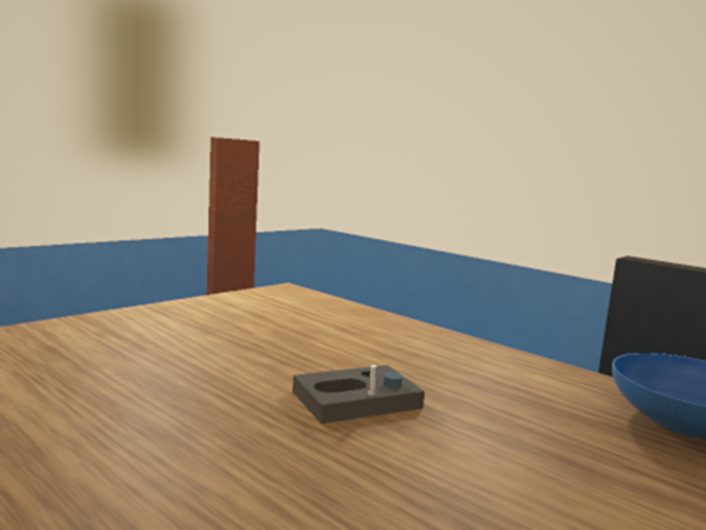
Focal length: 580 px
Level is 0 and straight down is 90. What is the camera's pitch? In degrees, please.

~11 degrees

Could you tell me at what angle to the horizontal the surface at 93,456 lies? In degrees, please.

~0 degrees

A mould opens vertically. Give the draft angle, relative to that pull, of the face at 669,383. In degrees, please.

~47 degrees

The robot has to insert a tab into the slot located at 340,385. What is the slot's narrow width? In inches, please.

~1.1 inches

